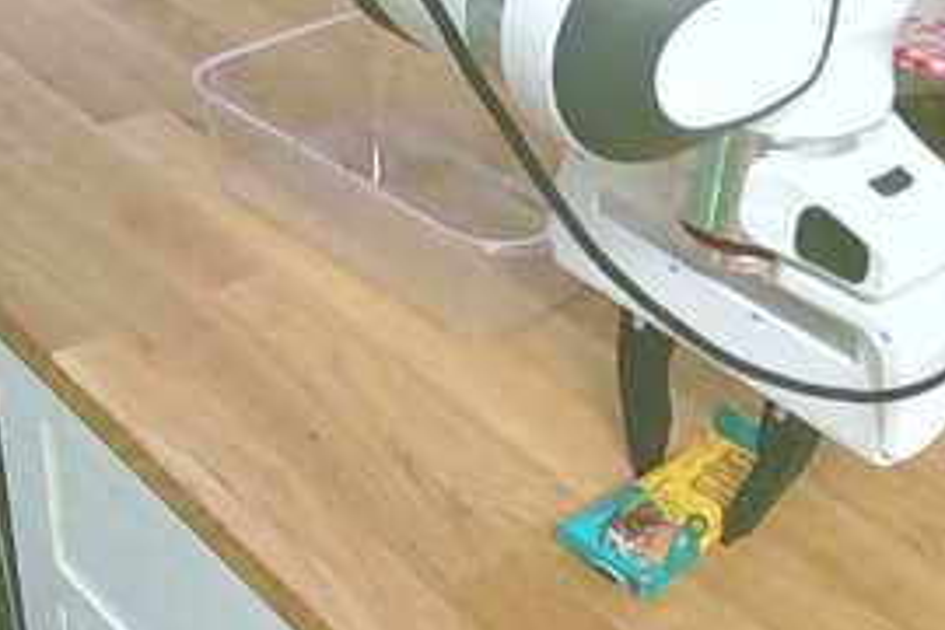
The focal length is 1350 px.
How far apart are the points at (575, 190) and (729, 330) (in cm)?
9.8
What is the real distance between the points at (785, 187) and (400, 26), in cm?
15.2
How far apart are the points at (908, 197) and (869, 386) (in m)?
0.074
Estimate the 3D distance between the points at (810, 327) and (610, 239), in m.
0.107
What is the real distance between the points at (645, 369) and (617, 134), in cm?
22.3
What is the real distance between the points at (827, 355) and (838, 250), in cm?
5.7
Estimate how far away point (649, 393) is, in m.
0.638
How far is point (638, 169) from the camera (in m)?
0.573
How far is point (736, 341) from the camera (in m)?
0.565
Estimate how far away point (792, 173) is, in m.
0.491
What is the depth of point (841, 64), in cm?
47.4
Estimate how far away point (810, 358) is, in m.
0.537
